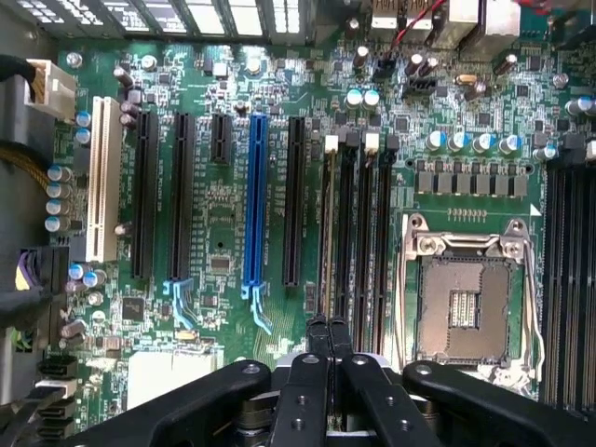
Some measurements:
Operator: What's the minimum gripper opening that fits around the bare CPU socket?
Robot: approx. 1.9 inches
